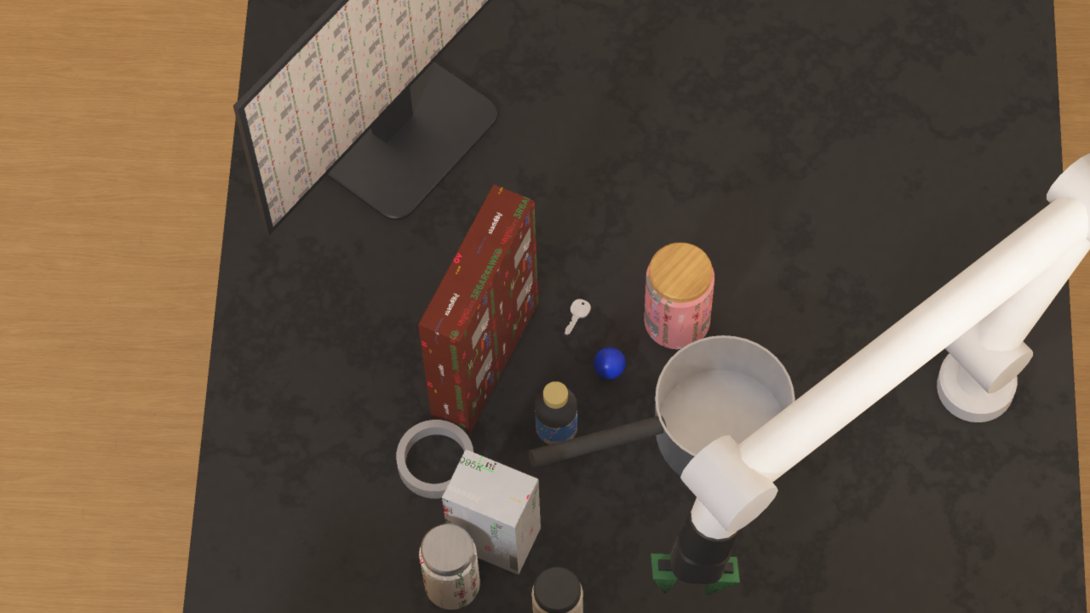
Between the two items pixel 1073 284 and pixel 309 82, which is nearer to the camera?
pixel 309 82

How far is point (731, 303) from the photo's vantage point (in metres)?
3.255

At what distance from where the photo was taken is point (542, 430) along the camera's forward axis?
123.18 inches

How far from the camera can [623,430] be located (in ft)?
10.068

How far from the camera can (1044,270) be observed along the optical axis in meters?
2.873

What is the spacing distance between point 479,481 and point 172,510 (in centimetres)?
105.1

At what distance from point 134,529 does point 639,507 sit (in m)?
1.061

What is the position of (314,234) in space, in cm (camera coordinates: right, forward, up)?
(-30.0, 330.7, 9.4)

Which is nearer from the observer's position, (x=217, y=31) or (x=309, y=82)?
(x=309, y=82)

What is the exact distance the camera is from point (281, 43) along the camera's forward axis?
135.17 inches

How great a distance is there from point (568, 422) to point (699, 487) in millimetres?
348

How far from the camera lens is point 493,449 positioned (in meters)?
3.172

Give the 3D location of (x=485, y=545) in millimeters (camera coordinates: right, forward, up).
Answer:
(-71, 3054, -287)

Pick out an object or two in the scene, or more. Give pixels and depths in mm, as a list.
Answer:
- box (494, 509): 2962 mm

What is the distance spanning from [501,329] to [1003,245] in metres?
0.632

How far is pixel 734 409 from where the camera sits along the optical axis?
10.455 feet

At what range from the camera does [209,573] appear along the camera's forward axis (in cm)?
310.7

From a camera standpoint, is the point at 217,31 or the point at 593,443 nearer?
the point at 593,443
